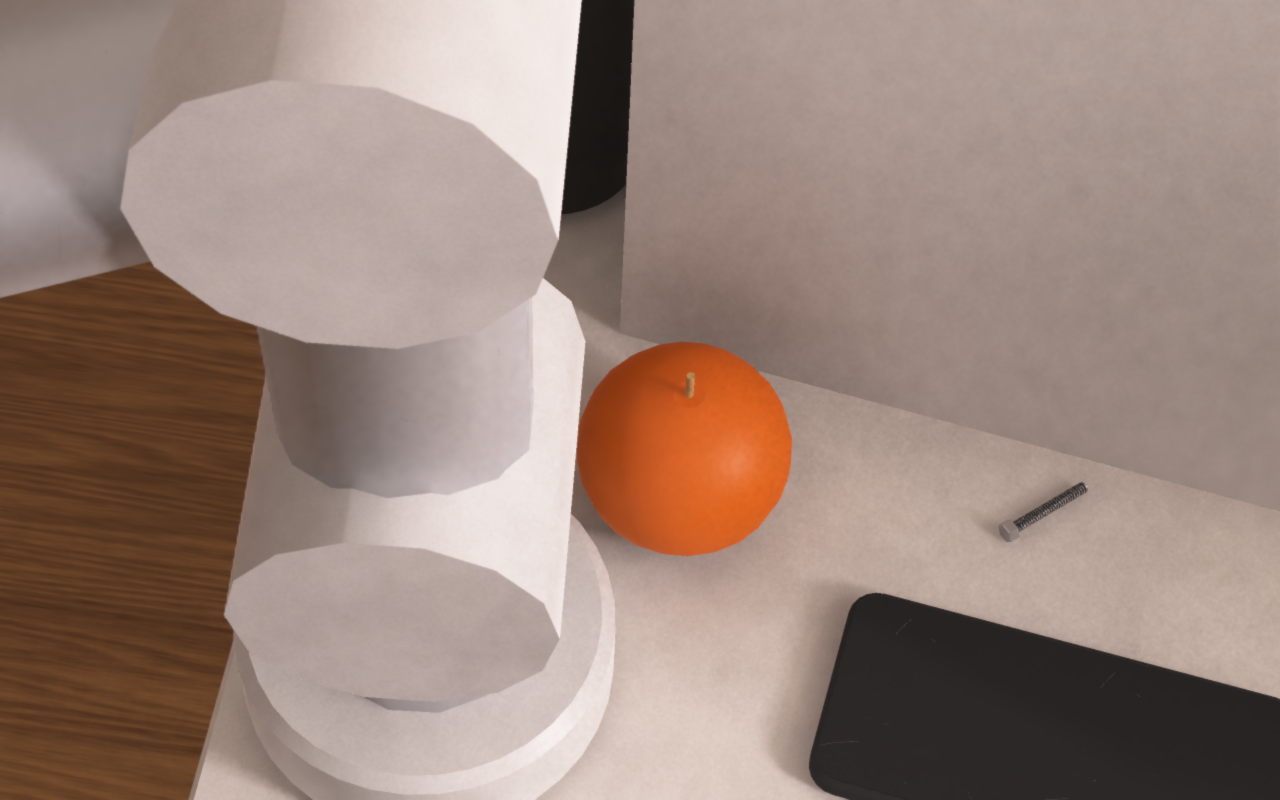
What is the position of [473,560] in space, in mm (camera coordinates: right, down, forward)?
(-40, 39, 575)

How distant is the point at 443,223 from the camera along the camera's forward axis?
0.462 metres

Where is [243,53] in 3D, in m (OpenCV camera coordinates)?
(-0.073, -0.064, 0.436)

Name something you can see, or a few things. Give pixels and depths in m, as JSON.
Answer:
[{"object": "bolt", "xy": [1039, 512], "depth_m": 0.756}]

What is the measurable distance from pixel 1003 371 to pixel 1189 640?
10.2cm

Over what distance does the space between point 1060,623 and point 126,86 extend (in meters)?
0.385

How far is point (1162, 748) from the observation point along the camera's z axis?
70.8 cm

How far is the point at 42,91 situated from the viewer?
46.3cm

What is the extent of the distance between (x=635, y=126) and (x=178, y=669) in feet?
3.228

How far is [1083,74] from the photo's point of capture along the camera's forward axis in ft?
2.067

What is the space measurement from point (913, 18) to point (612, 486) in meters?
0.171

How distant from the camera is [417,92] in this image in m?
0.433

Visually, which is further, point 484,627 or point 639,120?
point 639,120

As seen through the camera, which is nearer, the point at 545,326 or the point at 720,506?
the point at 545,326

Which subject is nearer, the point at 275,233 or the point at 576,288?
the point at 275,233

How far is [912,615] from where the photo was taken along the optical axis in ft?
2.396

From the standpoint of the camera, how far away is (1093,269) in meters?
0.694

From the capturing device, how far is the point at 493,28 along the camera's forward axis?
451 millimetres
